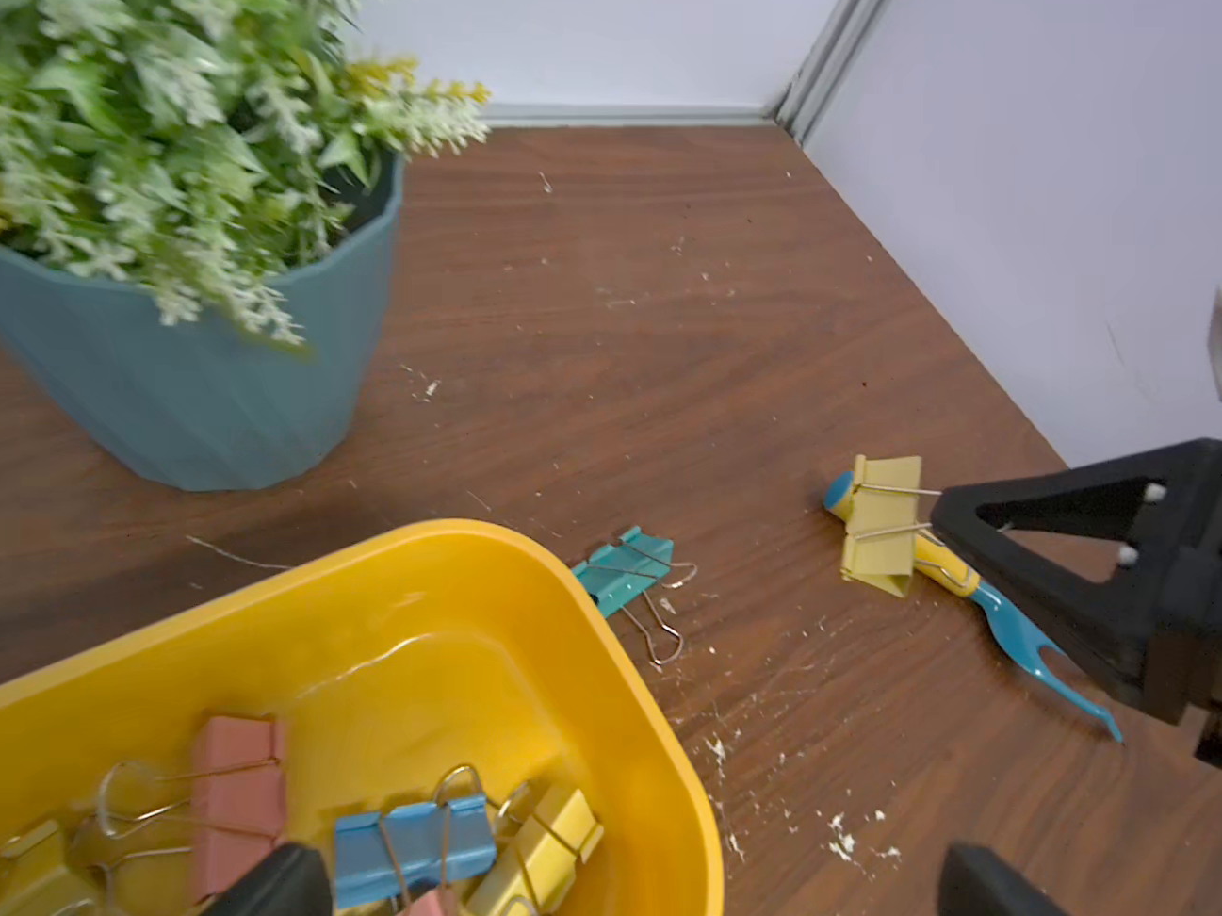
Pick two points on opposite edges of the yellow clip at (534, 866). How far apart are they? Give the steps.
Real span: about 2.7 cm
Opposite edges: (504, 849), (570, 887)
Span in the image = sqrt((570 - 504)^2 + (887 - 849)^2) = 76 px
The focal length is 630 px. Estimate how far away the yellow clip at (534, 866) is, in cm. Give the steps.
Distance = focal length * real span / span in the image = 630 * 2.7 / 76 = 22.4 cm
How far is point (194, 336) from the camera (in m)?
0.175
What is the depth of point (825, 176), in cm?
61.0
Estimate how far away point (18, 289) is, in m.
0.157
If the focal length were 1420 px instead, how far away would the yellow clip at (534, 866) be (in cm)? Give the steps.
Distance = focal length * real span / span in the image = 1420 * 2.7 / 76 = 50.4 cm
